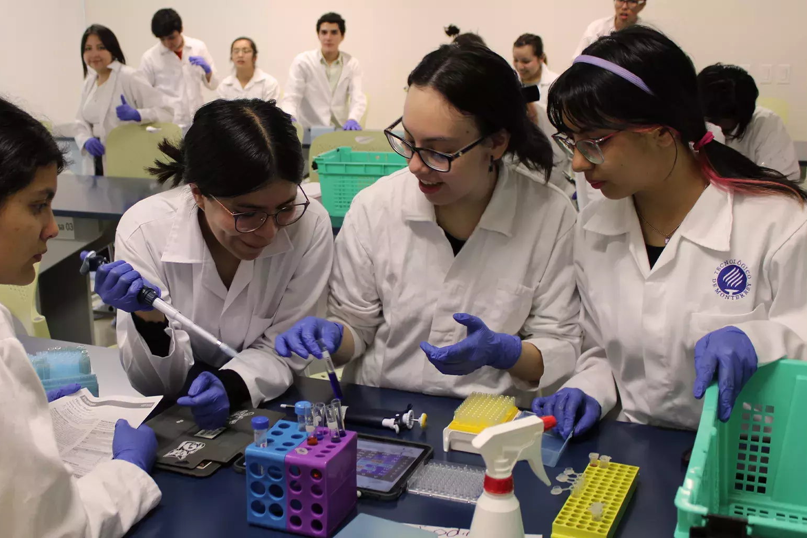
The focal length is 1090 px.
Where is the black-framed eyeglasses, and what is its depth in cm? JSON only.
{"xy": [261, 216], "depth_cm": 165.4}
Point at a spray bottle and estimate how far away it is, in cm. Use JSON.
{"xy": [500, 474], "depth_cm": 113.7}
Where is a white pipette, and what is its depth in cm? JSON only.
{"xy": [158, 305], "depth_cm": 160.4}
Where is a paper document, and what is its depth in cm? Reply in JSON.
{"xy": [93, 426], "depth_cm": 152.8}
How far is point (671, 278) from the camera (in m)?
1.541
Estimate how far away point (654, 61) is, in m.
1.474
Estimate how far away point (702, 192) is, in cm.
155.4
